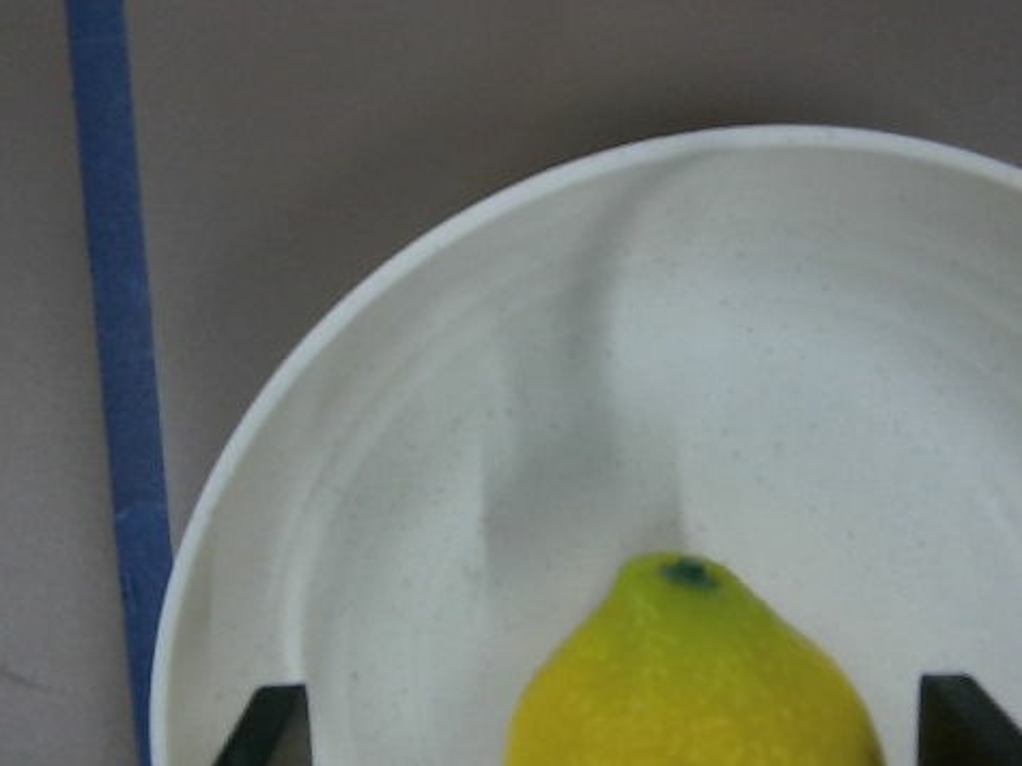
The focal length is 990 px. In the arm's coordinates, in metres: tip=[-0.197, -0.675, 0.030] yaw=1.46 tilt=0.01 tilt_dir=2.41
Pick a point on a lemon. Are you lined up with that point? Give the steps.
Lemon: pixel (702, 732)
Spot straight below the gripper: (609, 709)
Gap right in the image ≈ 0.010 m
Gap up in the image ≈ 0.009 m, ignoring height (the point only appears below the landing spot because of the viewpoint)
Image right, in the arm's axes = (cos(yaw), sin(yaw)) = (cos(1.46), sin(1.46)) = (0.111, 0.994)
Image up, in the arm's axes = (-sin(yaw), cos(yaw)) = (-0.994, 0.111)
Move = gap right × image right + gap up × image up = 0.010 × (0.111, 0.994) + 0.009 × (-0.994, 0.111) = (-0.008, 0.011) m
Target = tip + move = (-0.197, -0.675) + (-0.008, 0.011) = (-0.205, -0.664) m
Distance to move = √((-0.008)² + 0.011²) = 0.014 m
Lined up (within 0.02 m)? 0.014 < 0.02, so yes
